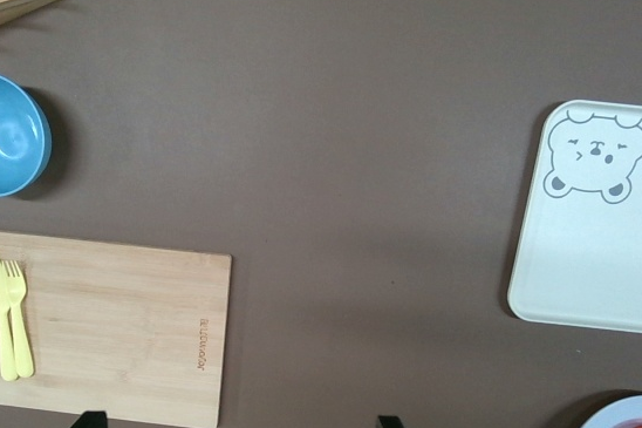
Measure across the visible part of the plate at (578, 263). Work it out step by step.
Actual size: about 27.3 cm
Opposite edges: (575, 101), (575, 325)
Apparent size = 325 - 101 = 224 px
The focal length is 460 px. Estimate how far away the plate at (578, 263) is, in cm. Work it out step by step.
Distance from the camera = focal length * actual size / apparent size = 460 * 27.3 / 224 = 56.1 cm
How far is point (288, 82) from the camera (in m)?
0.531
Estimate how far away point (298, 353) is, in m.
0.597
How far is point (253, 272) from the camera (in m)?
0.577
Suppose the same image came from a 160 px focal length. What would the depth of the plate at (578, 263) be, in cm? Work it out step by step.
Distance from the camera = focal length * actual size / apparent size = 160 * 27.3 / 224 = 19.5 cm
